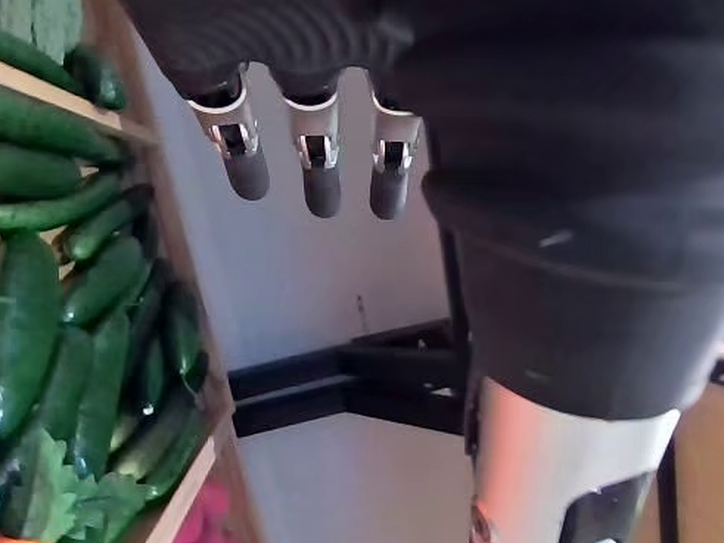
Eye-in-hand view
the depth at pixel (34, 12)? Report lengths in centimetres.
About 38.5 cm.
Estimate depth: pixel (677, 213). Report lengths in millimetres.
It's 53 mm away.
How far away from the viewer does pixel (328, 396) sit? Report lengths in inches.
Around 28.5 in.
